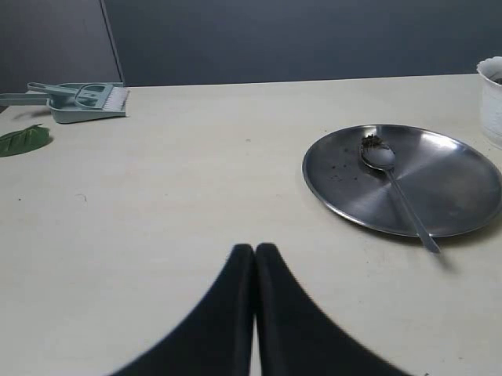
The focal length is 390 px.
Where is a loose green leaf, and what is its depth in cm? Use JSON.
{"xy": [22, 141], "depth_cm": 52.9}
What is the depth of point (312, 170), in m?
0.434
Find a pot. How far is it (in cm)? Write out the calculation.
Pixel: (492, 97)
Endpoints: (489, 58), (489, 139)
Size in the image = 139 − 58 = 81 px
Physical size ≈ 9.9 cm
Distance from the camera = focal length × physical size ÷ size in the image = 390 × 9.9 ÷ 81 = 47.7 cm
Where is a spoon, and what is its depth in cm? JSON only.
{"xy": [417, 225], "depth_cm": 34.6}
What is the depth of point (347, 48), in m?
0.938
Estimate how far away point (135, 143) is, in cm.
52.3
